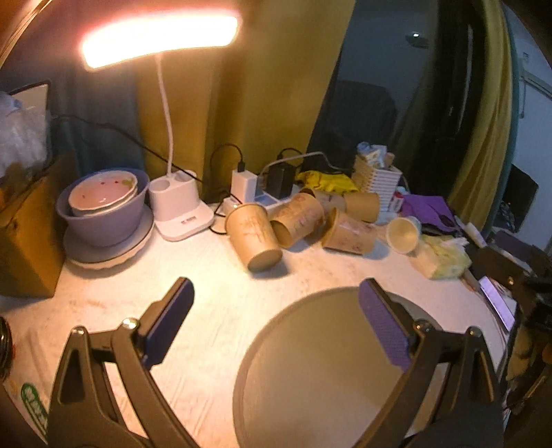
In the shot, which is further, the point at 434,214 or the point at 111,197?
the point at 434,214

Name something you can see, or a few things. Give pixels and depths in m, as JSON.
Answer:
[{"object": "lit desk lamp", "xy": [179, 210], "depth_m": 0.338}]

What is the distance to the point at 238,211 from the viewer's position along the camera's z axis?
0.983 ft

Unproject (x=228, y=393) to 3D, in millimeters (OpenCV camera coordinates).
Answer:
(-45, 164, 152)

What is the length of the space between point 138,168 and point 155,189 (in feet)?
0.183

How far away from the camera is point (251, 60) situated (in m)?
0.265

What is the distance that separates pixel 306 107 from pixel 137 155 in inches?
12.66

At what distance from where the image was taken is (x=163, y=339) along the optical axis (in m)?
0.073

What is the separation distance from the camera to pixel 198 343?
0.191 m

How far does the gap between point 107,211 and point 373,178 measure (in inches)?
19.71

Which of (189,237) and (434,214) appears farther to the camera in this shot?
(434,214)

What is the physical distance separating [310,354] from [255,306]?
3.55 inches

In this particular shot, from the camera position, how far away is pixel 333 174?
46.2cm

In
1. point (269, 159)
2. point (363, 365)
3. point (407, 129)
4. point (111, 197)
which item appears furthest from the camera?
point (407, 129)

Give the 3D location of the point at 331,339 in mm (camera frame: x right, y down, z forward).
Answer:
(67, 138, 217)

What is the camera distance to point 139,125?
25.9cm

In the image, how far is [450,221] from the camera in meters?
0.454

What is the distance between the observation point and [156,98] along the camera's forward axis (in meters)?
0.234
